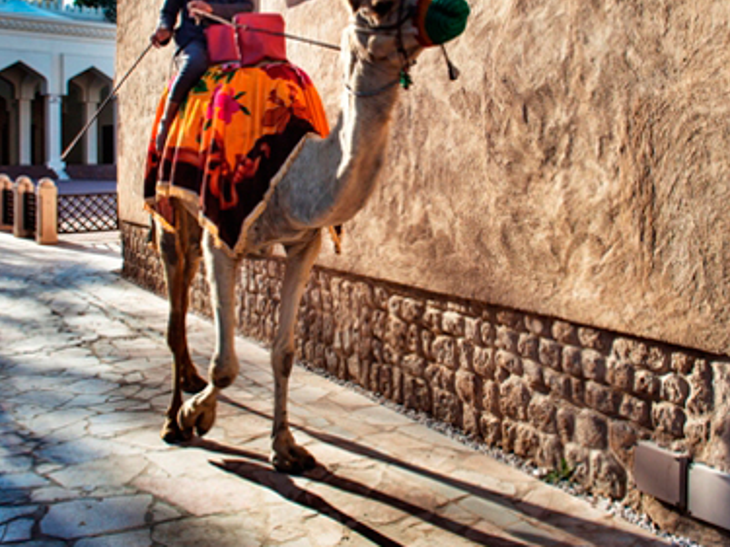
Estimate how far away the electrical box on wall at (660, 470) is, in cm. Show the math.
Endpoints: (638, 441), (683, 509)
Actual size ≈ 36.4 cm
Size in pixels = sqrt((683 - 638)^2 + (509 - 441)^2) = 82 px
Focal length ≈ 780 px
Depth = focal length * actual size / size in pixels = 780 * 36.4 / 82 = 346.2 cm
